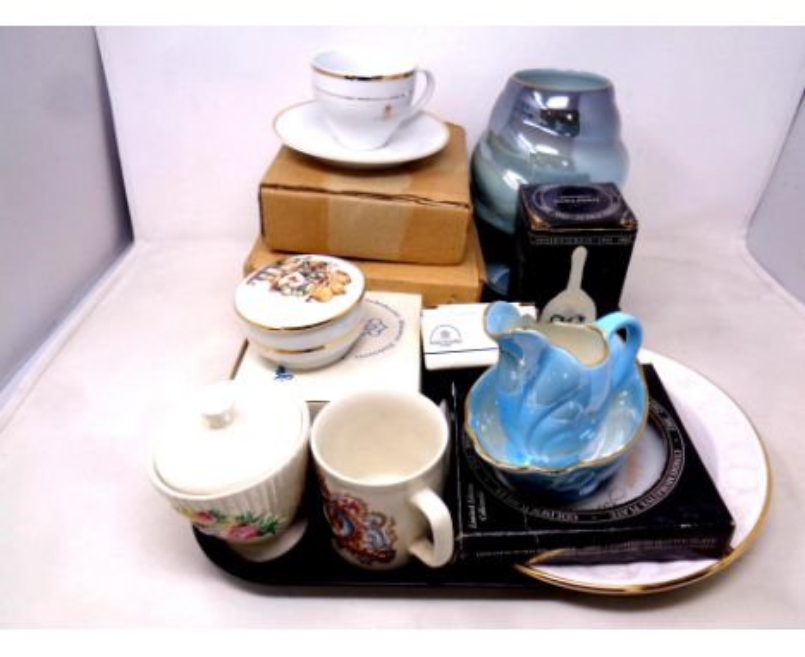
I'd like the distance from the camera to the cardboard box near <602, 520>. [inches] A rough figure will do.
22 inches

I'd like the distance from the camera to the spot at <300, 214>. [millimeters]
744 millimeters

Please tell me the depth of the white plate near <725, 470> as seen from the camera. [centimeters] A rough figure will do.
61 centimeters

